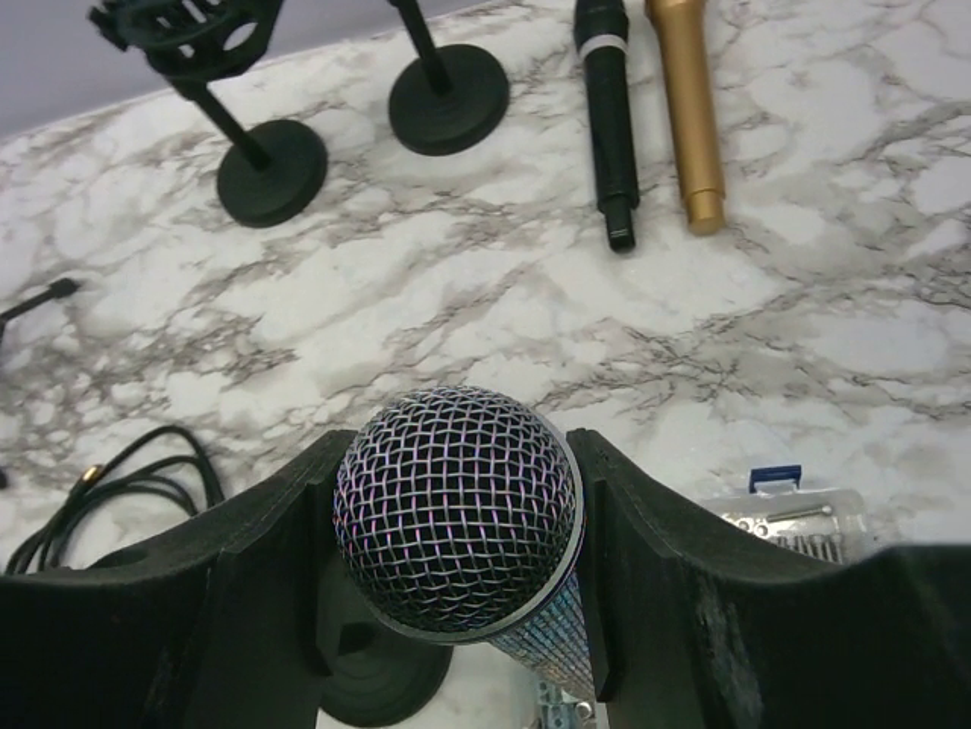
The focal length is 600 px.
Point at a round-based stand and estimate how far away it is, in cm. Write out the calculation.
Position in the image: (436, 125)
Edge pixels: (391, 127), (504, 74)
Size in pixels = √((504 − 391)² + (127 − 74)²) = 125 px
True size ≈ 10.7 cm
Depth = focal length × true size / size in pixels = 600 × 10.7 / 125 = 51.4 cm
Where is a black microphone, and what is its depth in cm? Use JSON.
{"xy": [601, 23], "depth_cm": 46.2}
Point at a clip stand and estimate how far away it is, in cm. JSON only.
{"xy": [270, 175], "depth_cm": 53.2}
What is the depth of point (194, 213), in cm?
56.2
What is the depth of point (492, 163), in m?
0.492
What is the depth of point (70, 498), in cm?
47.3
